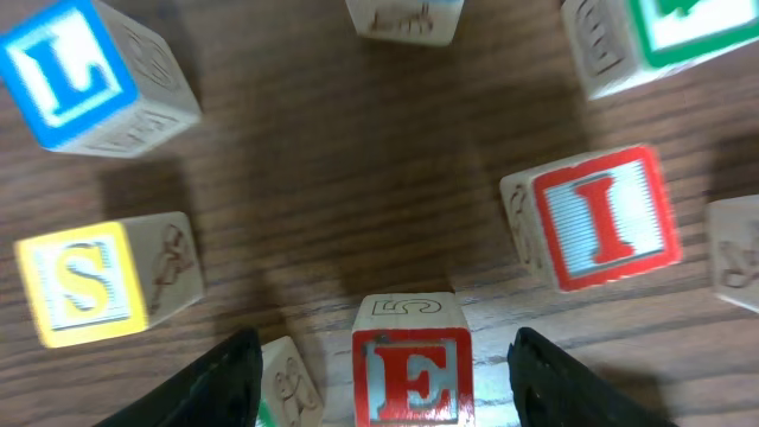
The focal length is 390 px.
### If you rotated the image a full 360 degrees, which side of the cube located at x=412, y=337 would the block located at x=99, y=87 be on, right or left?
Left

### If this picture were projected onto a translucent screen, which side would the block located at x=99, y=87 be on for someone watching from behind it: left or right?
Right

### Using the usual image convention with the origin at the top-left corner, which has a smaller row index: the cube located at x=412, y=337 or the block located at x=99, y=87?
The block

